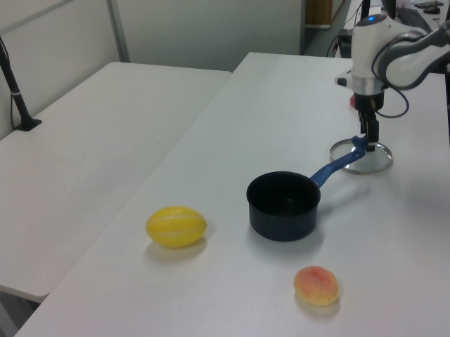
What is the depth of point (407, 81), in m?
0.918
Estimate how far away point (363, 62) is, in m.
1.021
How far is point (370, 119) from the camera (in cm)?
110.9
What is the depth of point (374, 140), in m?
1.111
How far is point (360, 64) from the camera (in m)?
1.032
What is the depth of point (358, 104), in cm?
110.4
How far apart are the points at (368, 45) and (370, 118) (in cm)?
20.2
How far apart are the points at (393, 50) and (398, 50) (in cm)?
1.1
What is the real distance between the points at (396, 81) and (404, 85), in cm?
2.0
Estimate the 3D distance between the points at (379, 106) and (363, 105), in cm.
4.1
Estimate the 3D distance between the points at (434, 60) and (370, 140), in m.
0.277
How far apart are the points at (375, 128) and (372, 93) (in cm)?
9.2
